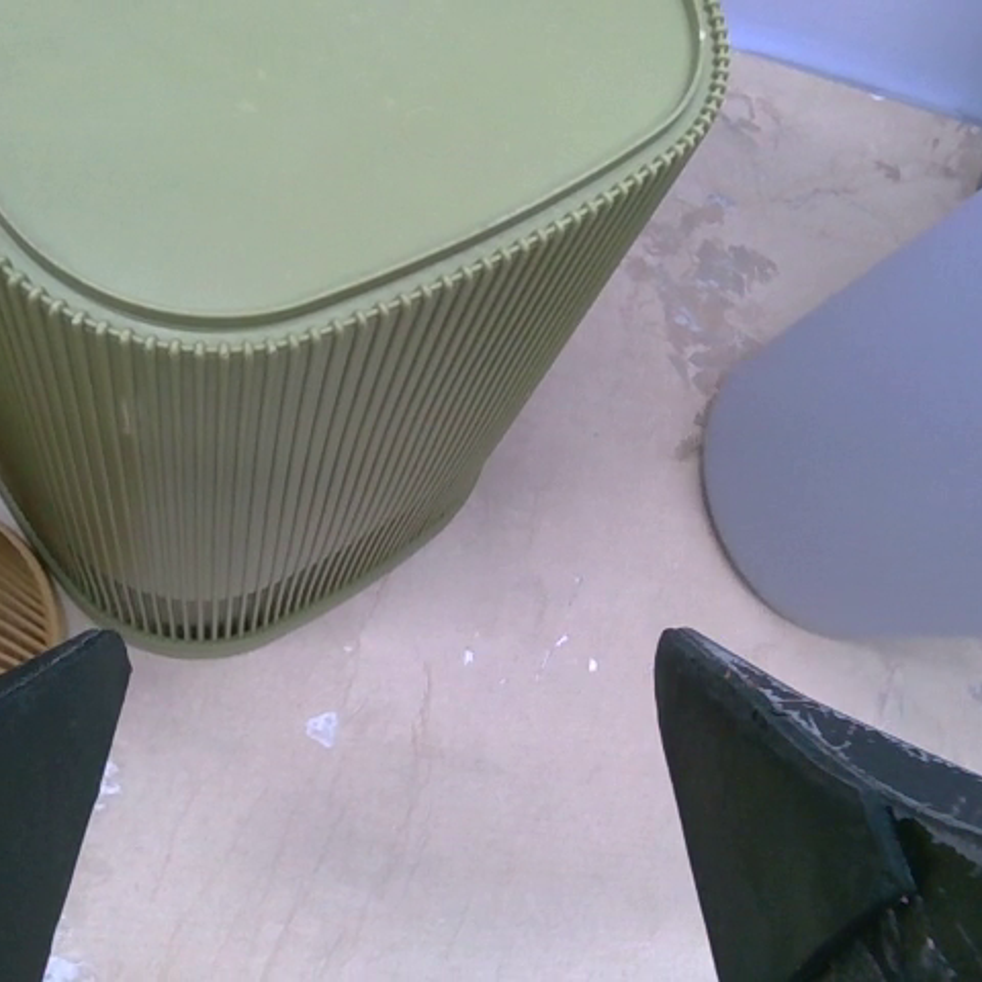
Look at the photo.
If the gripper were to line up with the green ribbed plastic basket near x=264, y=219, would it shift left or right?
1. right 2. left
2
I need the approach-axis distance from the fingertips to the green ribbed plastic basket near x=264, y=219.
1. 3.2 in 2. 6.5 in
1
